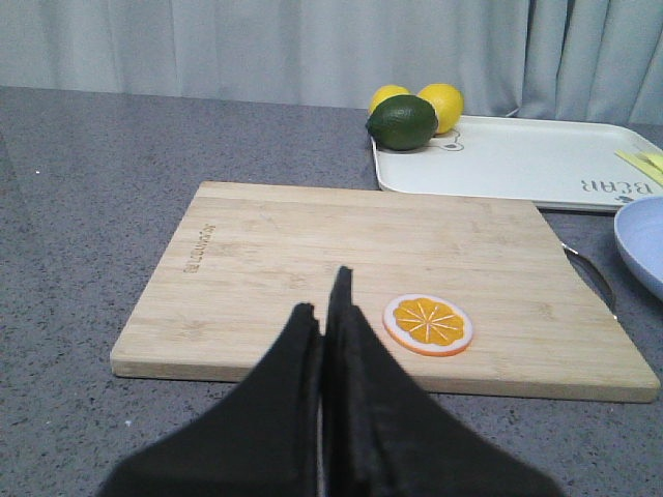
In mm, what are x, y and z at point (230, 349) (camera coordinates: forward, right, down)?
(308, -62, 75)

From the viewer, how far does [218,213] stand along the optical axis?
1.468 ft

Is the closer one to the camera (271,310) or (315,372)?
(315,372)

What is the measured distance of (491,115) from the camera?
31.92 inches

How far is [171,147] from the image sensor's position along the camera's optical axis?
2.023 ft

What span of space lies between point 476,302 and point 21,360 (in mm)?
297

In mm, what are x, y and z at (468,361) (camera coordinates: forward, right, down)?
(312, 83, 83)

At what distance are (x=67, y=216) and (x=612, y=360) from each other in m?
0.448

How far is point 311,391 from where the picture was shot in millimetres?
93

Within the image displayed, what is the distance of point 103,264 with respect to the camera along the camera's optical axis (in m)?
0.402

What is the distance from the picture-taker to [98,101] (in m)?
0.745

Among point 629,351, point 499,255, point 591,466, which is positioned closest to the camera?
point 591,466

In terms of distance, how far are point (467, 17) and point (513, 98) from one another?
0.145m

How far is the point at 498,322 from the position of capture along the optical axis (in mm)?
345

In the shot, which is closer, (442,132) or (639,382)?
(639,382)

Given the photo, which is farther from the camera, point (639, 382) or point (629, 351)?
point (629, 351)

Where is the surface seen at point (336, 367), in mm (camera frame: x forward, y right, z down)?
(103, 1, 29)

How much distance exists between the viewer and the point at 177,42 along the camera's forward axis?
0.743 metres

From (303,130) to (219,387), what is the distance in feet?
1.477

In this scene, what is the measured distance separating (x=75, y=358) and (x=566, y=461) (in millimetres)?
291

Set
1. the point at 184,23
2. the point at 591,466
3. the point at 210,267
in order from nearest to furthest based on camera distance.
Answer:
the point at 591,466, the point at 210,267, the point at 184,23

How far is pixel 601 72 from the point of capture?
77.4 cm

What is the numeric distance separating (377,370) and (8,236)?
44.1 centimetres
